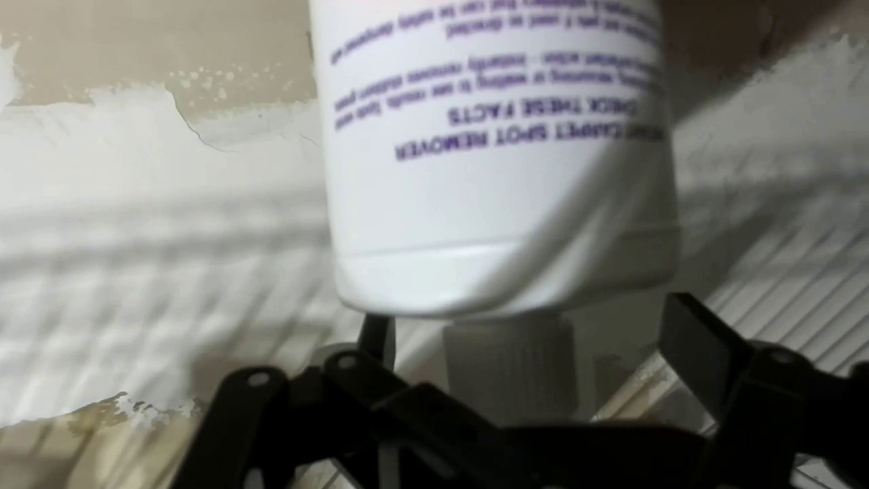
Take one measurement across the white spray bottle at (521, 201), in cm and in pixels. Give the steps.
Real size ~ 7.0 cm
Edge pixels: (330, 219), (674, 188)
Size in pixels = sqrt((674 - 330)**2 + (219 - 188)**2) = 345 px
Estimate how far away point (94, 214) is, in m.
0.327
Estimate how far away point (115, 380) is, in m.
0.328
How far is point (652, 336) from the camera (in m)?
0.366
